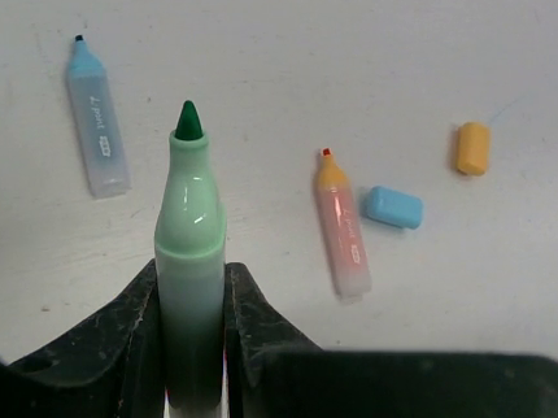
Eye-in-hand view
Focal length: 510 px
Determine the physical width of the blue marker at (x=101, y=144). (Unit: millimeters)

My estimate is 23 millimeters.

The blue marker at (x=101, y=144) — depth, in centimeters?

The depth is 30.5 centimeters.

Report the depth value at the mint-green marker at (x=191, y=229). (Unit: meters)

Somewhere near 0.098 meters.

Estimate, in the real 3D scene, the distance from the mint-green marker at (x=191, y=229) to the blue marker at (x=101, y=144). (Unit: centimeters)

I get 22.1 centimeters.

